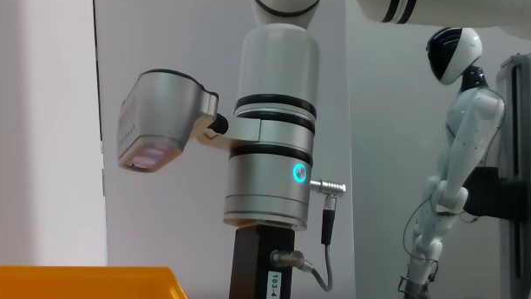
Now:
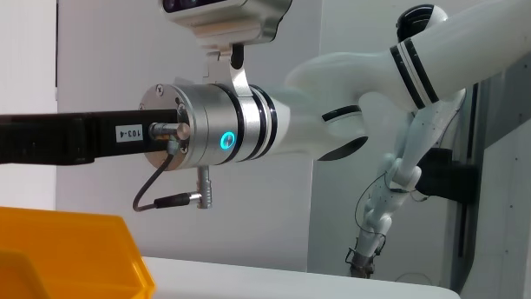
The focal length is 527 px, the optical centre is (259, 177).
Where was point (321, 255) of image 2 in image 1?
[373, 285]
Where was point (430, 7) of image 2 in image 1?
[459, 28]
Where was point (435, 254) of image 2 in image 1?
[493, 276]
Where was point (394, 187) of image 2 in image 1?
[441, 210]
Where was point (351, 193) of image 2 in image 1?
[398, 219]
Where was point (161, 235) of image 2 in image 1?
[209, 279]
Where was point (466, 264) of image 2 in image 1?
[525, 285]
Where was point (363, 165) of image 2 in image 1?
[406, 190]
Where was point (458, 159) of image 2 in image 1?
[505, 176]
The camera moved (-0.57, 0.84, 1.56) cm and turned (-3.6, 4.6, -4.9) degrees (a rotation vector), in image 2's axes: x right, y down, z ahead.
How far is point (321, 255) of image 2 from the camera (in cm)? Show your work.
In image 1: (373, 285)
Lens distortion: small
Without the rotation = (373, 285) rotated by (3.6, -4.6, 4.9) degrees = (320, 257)
Disparity in y = 257 − 255 = 2 px, too small to triangulate
Estimated depth ≈ 234.6 cm
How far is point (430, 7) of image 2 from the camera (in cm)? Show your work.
In image 1: (459, 28)
Lens distortion: small
Without the rotation = (459, 28) rotated by (3.6, -4.6, 4.9) degrees = (428, 12)
Disparity in y = 12 − 7 = 5 px, too small to triangulate
Estimated depth ≈ 195.8 cm
